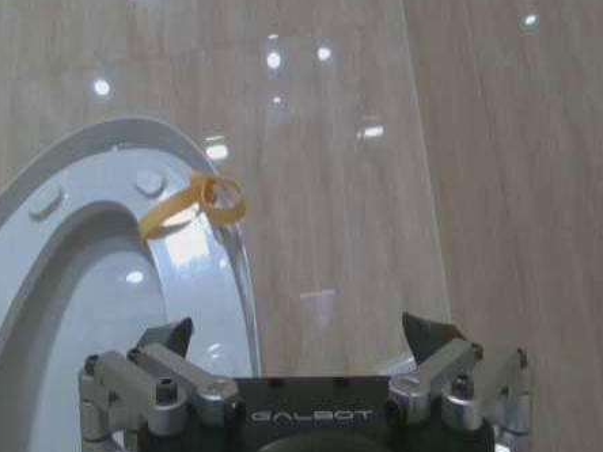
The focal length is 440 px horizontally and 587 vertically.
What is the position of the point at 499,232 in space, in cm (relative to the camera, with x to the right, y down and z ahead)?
(22.6, 0.6, 51.3)

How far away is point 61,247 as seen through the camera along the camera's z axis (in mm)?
501

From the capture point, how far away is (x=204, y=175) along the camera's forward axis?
48.3cm

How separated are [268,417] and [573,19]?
361 mm

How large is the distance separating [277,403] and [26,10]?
1.028 metres

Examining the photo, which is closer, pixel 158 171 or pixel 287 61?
pixel 158 171

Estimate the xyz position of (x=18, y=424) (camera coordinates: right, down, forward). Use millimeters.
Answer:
(-304, 159, 460)

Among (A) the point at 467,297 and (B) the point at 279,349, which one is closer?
(A) the point at 467,297

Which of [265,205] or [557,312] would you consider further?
[265,205]

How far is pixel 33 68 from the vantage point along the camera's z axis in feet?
2.832

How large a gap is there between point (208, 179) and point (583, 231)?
355 mm

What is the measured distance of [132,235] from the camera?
513 millimetres

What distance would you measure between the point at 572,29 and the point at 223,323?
0.361 m

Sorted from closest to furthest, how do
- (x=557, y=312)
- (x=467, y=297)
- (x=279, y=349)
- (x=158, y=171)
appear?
(x=557, y=312) < (x=158, y=171) < (x=467, y=297) < (x=279, y=349)

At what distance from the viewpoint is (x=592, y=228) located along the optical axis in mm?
362

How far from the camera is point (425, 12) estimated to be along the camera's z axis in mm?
656

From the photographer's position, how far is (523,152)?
0.445 m

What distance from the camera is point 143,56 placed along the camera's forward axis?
0.867 metres

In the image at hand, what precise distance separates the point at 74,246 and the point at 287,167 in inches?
16.26

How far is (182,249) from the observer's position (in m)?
0.468

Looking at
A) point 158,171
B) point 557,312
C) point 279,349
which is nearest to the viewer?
point 557,312

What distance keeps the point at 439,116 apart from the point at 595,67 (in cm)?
31.3

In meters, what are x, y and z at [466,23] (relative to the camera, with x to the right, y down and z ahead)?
(0.201, -0.185, 0.534)
